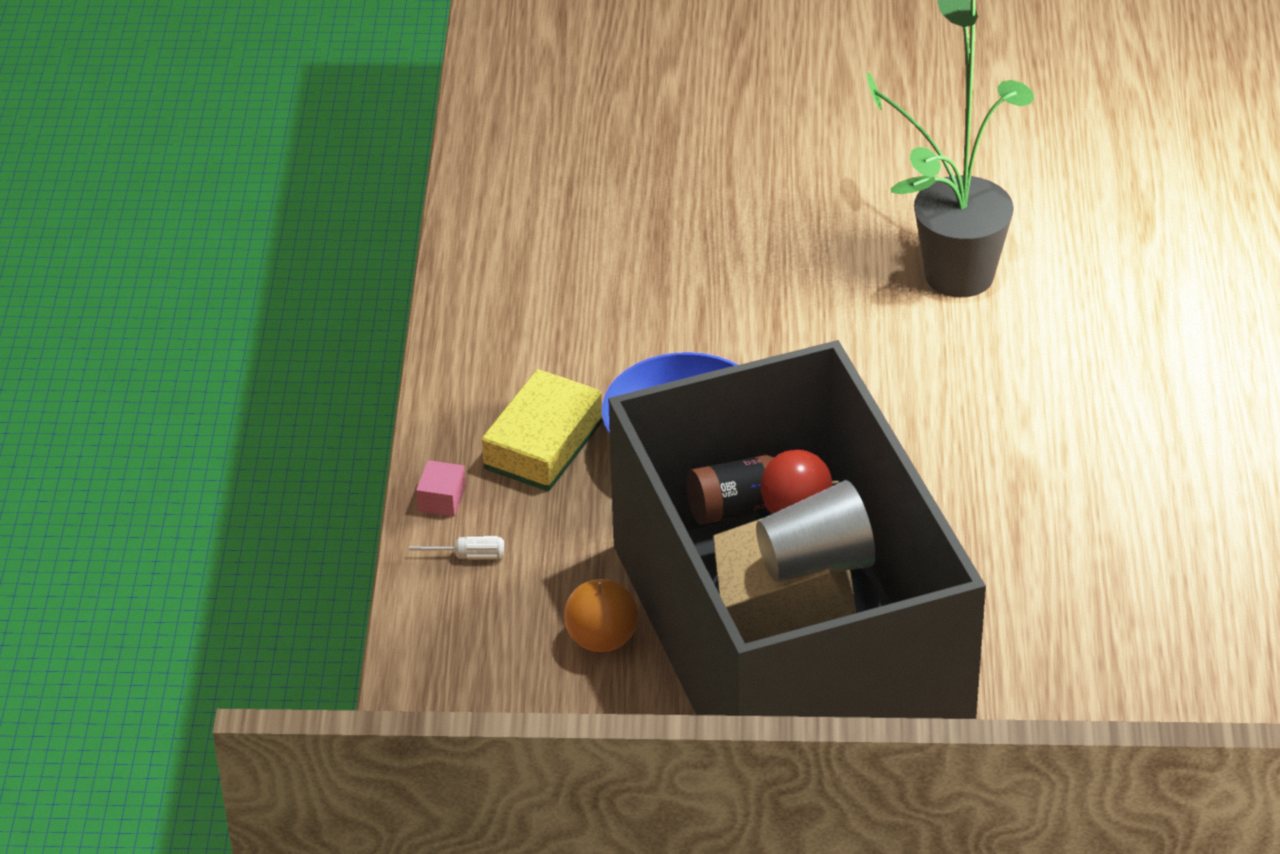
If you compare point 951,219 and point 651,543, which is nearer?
point 651,543

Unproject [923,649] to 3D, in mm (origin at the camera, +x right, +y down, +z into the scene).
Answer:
(217, 170, 2533)

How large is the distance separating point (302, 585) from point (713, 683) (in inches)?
44.80

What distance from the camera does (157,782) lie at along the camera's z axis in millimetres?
3416

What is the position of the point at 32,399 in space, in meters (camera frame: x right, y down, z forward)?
(-0.706, -0.032, 3.848)

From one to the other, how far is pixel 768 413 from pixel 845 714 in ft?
0.984

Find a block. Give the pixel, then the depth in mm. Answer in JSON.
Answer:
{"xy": [441, 488], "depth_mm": 2806}

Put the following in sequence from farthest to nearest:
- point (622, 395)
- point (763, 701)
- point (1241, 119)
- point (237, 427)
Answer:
point (237, 427) > point (1241, 119) > point (622, 395) > point (763, 701)

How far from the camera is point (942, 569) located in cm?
257.7

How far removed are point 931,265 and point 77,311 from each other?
4.412 feet

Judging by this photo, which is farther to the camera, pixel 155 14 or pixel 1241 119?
pixel 155 14

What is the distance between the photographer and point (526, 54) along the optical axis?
3293 millimetres

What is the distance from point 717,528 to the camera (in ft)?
9.173

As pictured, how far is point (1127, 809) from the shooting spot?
2.055m

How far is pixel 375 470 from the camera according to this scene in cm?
374.9

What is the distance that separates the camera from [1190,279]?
9.917 feet

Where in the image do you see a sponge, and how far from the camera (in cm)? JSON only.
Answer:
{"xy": [542, 430], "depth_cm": 283.8}

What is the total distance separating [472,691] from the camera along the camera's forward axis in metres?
2.670

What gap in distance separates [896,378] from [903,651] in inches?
18.11
